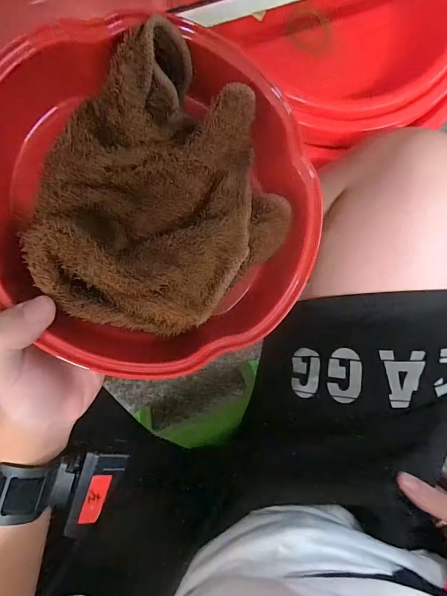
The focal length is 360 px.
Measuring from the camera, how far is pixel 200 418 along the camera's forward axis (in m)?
0.564

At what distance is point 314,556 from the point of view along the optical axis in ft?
0.891

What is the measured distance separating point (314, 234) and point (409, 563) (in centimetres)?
27.6

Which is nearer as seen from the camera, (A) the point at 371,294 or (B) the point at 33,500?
(B) the point at 33,500

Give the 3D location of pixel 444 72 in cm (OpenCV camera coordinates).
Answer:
(26.0, -26.5, 42.0)

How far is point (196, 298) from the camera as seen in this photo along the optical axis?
20.4cm

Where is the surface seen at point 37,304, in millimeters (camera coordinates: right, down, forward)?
(-92, 3, 178)

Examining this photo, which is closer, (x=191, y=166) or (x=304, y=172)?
(x=191, y=166)

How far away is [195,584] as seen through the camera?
26.5 centimetres

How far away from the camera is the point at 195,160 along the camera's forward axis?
0.665ft

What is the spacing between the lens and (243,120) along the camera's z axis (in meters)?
0.221

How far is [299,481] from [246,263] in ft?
0.764

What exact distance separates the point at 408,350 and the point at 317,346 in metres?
0.078

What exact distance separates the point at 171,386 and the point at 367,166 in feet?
1.656

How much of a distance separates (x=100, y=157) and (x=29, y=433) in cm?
17.0

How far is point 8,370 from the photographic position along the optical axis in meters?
0.180

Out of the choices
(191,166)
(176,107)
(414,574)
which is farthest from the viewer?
(414,574)

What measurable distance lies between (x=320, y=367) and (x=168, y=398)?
1.323 feet

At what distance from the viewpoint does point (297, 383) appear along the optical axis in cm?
35.6

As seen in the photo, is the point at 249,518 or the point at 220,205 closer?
the point at 220,205

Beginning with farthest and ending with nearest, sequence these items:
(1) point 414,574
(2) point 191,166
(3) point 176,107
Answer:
(1) point 414,574, (3) point 176,107, (2) point 191,166

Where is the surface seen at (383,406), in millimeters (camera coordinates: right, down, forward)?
(142, 97, 319)

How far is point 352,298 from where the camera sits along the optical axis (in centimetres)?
32.8
